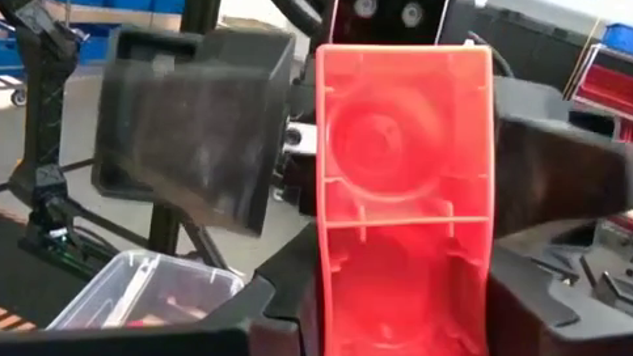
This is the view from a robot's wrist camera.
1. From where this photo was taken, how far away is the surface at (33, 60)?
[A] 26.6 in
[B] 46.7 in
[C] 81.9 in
A
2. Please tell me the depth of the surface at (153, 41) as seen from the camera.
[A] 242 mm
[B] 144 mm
B
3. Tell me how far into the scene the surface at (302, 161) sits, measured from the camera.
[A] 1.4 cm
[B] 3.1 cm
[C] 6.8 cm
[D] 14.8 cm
D
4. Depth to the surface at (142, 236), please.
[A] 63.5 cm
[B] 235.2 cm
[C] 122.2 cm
B
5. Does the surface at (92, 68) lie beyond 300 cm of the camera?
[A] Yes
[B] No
A
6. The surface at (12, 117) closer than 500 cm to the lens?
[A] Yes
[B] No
A
